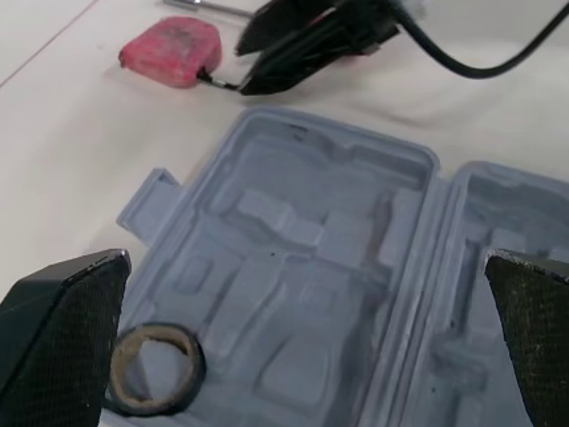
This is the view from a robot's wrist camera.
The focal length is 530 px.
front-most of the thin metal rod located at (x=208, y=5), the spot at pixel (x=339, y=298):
the spot at pixel (x=339, y=298)
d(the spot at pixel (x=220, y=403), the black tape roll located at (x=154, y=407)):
27 mm
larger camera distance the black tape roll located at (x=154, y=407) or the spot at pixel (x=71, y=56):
the spot at pixel (x=71, y=56)
